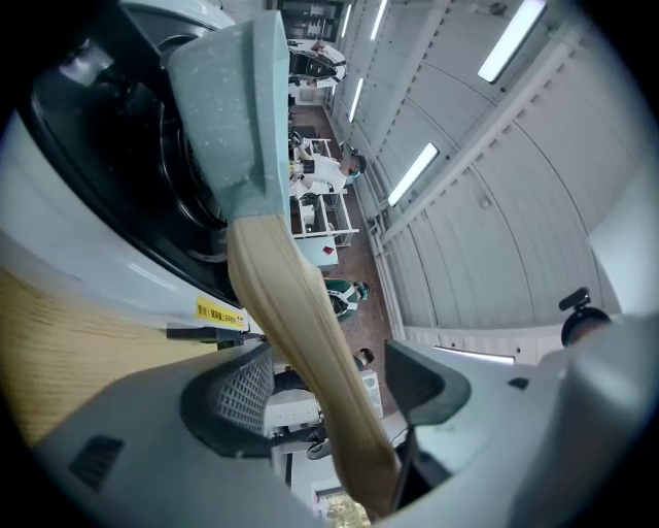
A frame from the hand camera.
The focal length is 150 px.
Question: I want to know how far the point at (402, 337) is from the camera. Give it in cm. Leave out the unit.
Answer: 258.5

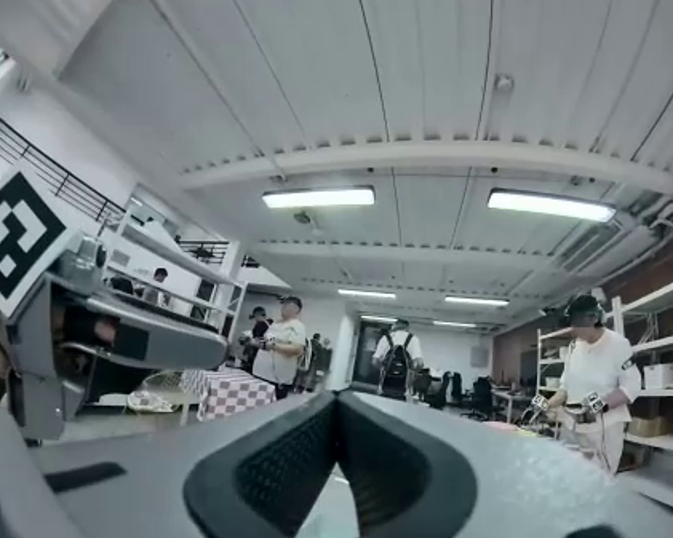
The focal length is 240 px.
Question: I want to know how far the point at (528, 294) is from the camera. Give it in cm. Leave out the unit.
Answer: 425.1

